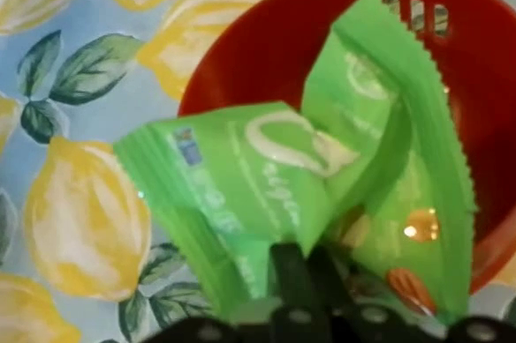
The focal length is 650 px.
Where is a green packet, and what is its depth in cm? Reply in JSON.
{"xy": [260, 175], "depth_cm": 16.4}
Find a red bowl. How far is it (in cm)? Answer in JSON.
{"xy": [488, 52], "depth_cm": 22.4}
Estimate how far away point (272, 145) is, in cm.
16.5
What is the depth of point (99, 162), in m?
0.329
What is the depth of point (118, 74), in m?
0.343
